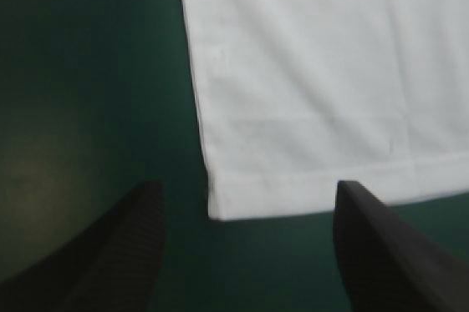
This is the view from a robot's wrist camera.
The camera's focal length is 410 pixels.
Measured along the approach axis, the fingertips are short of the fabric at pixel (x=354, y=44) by 6.4 inches.
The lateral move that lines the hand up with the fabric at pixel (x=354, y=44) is 2.7 inches to the right.
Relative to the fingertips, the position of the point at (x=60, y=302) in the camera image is lower.
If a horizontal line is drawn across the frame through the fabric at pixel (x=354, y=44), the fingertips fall below it.
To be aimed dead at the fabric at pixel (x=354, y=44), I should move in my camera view up.
